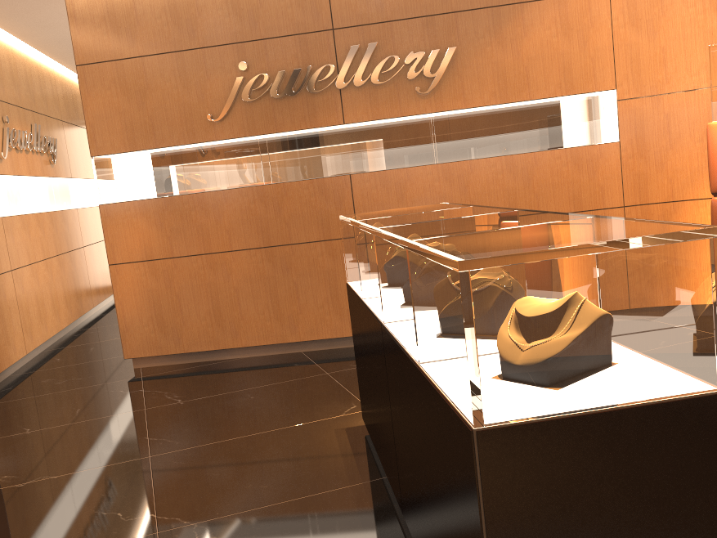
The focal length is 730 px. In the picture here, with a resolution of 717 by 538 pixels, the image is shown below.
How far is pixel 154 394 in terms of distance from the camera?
538 cm

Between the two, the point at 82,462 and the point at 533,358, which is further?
the point at 82,462

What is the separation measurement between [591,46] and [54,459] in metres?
4.82

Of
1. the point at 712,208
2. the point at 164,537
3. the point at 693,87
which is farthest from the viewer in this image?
the point at 693,87

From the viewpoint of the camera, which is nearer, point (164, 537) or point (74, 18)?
point (164, 537)

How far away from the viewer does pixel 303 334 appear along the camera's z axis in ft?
20.1

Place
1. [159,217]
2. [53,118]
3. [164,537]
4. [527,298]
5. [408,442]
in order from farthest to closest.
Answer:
[53,118] > [159,217] > [164,537] > [408,442] > [527,298]

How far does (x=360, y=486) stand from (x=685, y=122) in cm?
400

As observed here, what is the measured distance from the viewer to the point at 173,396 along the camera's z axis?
17.3 feet

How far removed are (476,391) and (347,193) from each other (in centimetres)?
446

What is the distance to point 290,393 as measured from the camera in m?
5.00

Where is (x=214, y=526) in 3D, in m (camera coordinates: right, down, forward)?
(-0.63, 1.12, 3.13)

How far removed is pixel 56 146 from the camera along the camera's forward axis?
28.9ft

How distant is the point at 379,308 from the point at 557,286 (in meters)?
1.33

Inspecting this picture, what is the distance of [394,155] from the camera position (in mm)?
5891

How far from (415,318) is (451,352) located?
41 centimetres

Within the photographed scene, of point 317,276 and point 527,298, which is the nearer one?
point 527,298

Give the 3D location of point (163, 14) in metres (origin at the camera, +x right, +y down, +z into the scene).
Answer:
(-1.58, -2.06, 5.84)

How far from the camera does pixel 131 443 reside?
4.34m

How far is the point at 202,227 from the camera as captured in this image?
238 inches

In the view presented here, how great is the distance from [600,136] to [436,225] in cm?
372

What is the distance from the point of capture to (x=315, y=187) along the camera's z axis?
5956mm

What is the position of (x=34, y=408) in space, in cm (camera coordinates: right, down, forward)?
(-243, 105, 538)
